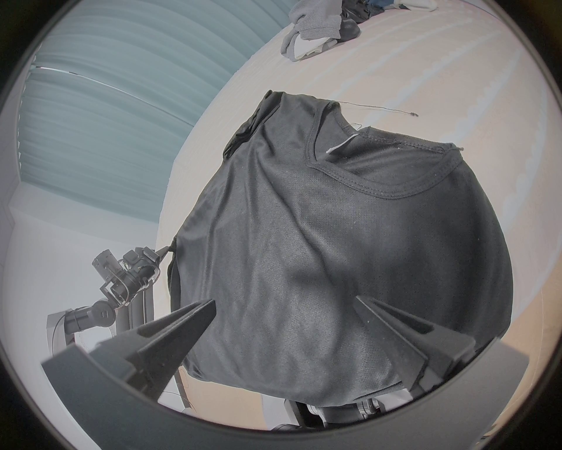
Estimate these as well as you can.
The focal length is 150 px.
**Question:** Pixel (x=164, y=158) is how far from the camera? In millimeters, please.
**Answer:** 1296 millimeters

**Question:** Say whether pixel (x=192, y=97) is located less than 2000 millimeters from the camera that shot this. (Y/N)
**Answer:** Y

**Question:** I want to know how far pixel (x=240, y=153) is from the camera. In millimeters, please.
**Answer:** 247 millimeters

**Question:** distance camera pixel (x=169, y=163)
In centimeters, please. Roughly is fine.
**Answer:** 137 centimeters

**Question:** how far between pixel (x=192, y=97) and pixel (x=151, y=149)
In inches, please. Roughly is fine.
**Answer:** 27 inches

